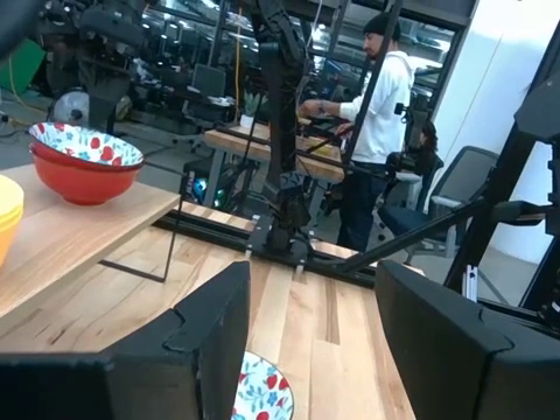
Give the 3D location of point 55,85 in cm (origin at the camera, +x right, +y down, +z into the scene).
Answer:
(-290.6, -160.8, 487.9)

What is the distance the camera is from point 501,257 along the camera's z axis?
11.447ft

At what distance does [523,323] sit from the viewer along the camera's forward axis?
2.465 ft

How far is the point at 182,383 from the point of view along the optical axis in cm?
5.3

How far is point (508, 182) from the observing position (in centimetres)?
67.8

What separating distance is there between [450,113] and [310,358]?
11.535ft

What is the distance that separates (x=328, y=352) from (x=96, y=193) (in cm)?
37.1

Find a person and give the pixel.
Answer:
[373,111]

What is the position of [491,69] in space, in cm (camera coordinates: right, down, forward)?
(191.0, -126.8, 338.1)

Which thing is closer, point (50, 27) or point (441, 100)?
point (50, 27)

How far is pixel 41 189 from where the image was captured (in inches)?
17.28

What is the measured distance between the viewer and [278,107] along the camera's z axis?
629 mm

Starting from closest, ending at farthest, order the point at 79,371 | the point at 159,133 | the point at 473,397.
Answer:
the point at 79,371 < the point at 473,397 < the point at 159,133

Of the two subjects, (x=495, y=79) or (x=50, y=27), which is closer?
(x=50, y=27)

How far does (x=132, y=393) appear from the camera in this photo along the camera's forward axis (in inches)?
1.53

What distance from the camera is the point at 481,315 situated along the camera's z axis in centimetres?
7.1

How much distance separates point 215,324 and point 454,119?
3.882 metres

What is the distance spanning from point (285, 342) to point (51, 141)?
0.389 metres
